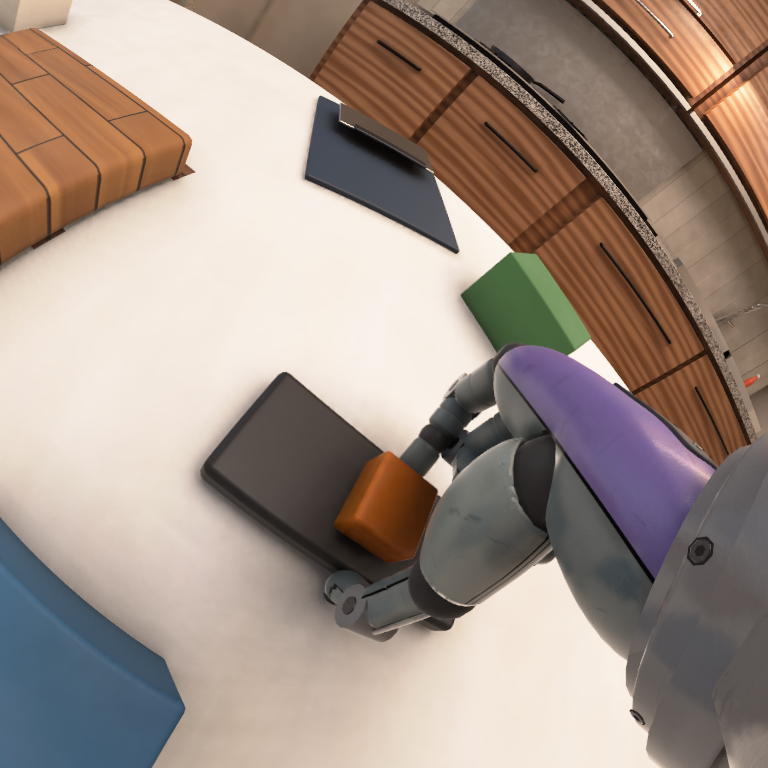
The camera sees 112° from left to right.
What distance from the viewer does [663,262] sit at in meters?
1.322

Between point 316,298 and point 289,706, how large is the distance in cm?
20.3

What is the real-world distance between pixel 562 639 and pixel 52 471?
0.969ft

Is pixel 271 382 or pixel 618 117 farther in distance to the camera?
pixel 618 117

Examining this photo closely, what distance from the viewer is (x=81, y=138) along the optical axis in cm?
13.1

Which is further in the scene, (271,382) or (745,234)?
(745,234)

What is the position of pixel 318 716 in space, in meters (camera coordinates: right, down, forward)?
(-0.026, 0.131, 0.113)

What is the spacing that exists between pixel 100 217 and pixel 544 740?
1.300 feet

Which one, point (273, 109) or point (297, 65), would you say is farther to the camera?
point (297, 65)

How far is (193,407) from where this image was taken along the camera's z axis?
149 mm

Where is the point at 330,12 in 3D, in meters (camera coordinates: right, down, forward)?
(-0.332, -2.307, 1.637)

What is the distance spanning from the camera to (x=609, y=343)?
1.696 metres

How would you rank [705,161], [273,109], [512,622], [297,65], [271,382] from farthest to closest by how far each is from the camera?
[297,65] → [705,161] → [273,109] → [512,622] → [271,382]

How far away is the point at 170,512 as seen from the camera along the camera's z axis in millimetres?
124

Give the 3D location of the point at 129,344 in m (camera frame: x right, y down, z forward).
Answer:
(-0.108, -0.017, 0.142)

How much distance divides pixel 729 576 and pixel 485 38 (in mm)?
2309

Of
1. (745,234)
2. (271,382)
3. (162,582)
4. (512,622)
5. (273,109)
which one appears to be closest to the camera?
(162,582)

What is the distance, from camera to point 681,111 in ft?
3.925

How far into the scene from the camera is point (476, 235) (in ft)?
1.354

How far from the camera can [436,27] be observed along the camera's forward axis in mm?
1068

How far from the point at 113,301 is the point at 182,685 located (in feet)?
0.521

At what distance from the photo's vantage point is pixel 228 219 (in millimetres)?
207

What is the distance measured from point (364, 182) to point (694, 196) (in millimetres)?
2234
